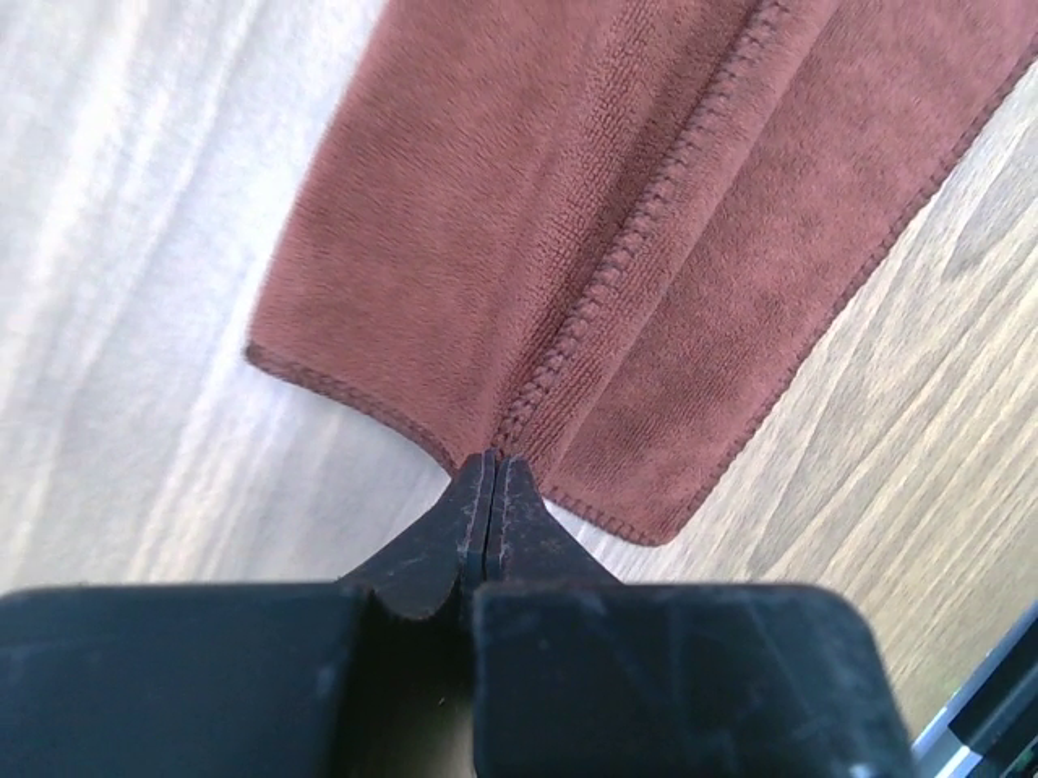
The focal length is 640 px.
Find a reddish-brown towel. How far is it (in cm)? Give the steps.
Position in the image: (578, 234)
Edge pixels: (364, 58), (856, 288)
Span in pixels = sqrt((856 - 364)^2 + (288 - 58)^2) = 543 px
Real span: about 16.1 cm
Depth = focal length * real span / span in pixels = 640 * 16.1 / 543 = 19.0 cm
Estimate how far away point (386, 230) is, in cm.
18.5
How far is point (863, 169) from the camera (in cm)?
18.7
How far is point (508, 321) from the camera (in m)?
0.184
